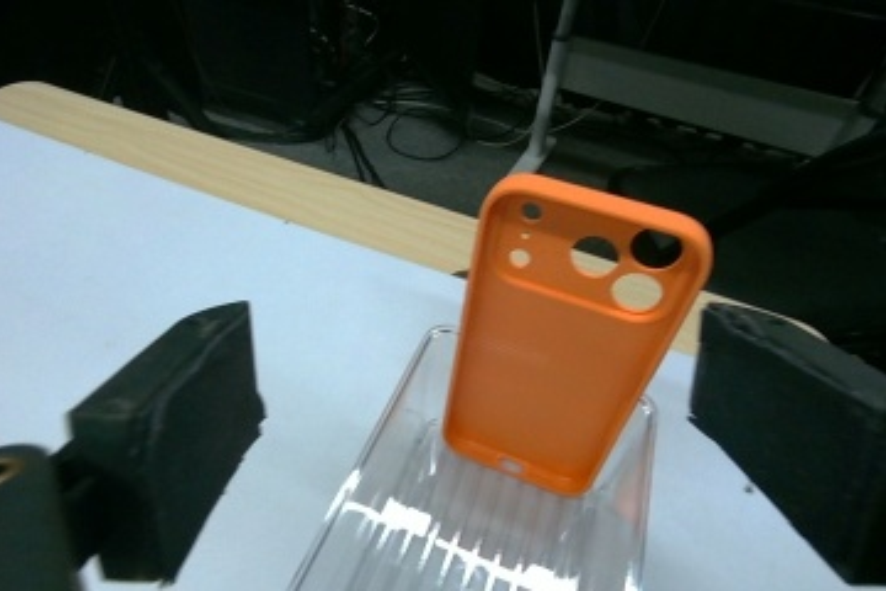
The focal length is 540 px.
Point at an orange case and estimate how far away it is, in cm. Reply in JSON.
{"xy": [559, 343], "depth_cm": 21.0}
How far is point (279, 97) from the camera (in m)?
1.597
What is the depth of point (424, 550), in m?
0.240
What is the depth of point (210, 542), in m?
0.237
